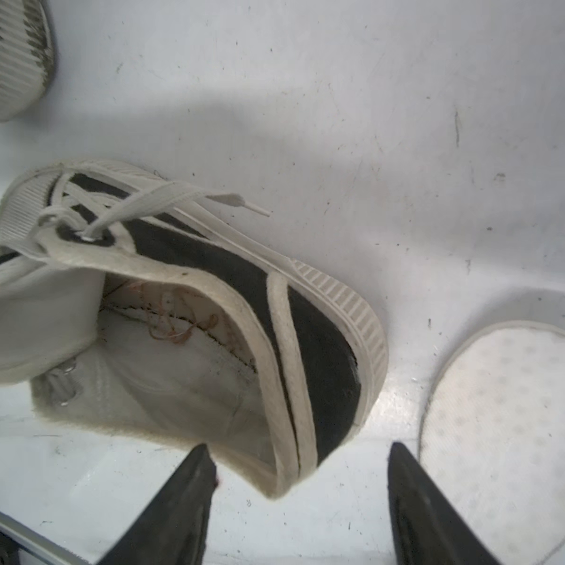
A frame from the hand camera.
<question>Tap the shoe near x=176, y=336 on its side nearest the white insole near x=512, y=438. Does it scoot left or right as the camera sees it?
(A) right
(B) left</question>
<answer>B</answer>
<question>Sorting the image centre and the white insole by x descending, which comes first, the object or the centre?
(A) the object
(B) the centre</question>
<answer>A</answer>
<question>Bucketing x into two bins where bin 0 is the right half, which does the shoe fall in, column 1 or column 0?
(A) column 1
(B) column 0</question>
<answer>A</answer>
